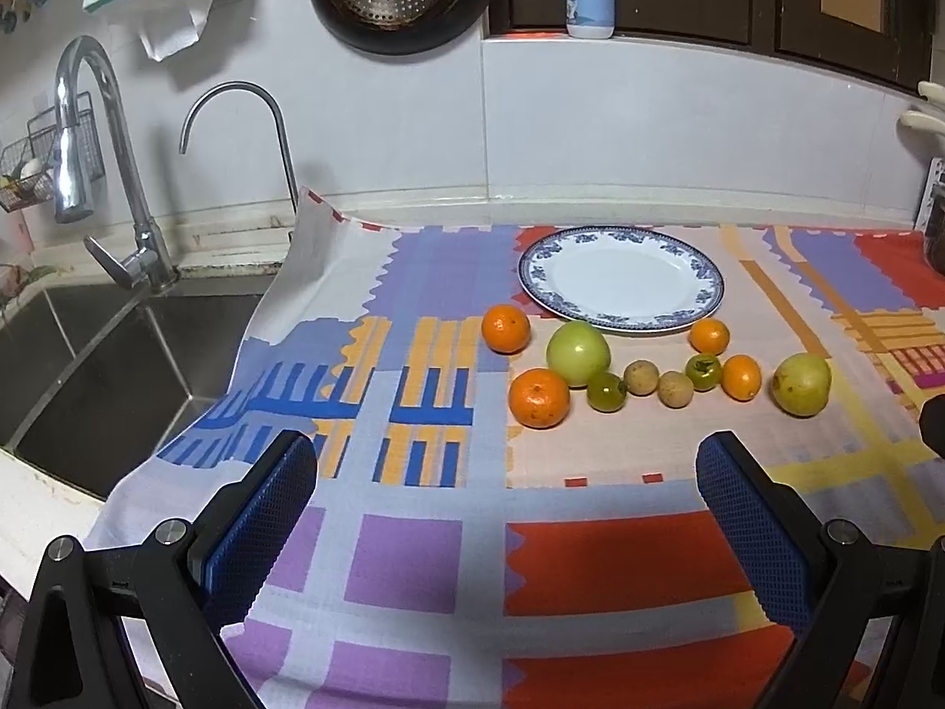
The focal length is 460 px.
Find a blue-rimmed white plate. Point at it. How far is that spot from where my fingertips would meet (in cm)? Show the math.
Where the fingertips would meet: pixel (505, 423), depth ≈ 13.1 cm
Blue-rimmed white plate: pixel (618, 278), depth ≈ 47.4 cm
Forward = object depth − fingertip depth = 47.4 − 13.1 = 34.3 cm
Right of the fingertips ≈ 11.8 cm
Down from the fingertips ≈ -6.0 cm
Straight-line distance = √(forward² + right² + down²) = √(34.3² + 11.8² + (-6.0)²) = 36.8 cm
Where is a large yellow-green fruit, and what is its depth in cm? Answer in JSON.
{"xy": [802, 381], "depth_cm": 28.0}
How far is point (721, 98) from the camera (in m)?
0.488
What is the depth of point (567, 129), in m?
0.524
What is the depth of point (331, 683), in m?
0.157
